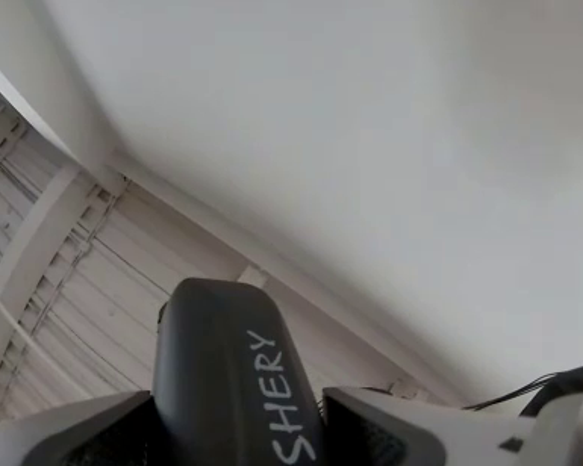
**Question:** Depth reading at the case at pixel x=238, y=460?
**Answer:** Estimated at 5.3cm.

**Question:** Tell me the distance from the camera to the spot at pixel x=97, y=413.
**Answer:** It's 4.5cm away.

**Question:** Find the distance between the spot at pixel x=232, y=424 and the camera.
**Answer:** 6.4cm.

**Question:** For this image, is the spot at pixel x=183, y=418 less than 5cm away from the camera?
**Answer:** Nope.

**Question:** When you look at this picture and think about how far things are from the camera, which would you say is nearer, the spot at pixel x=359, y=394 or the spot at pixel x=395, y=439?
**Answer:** I'd say the spot at pixel x=395, y=439.

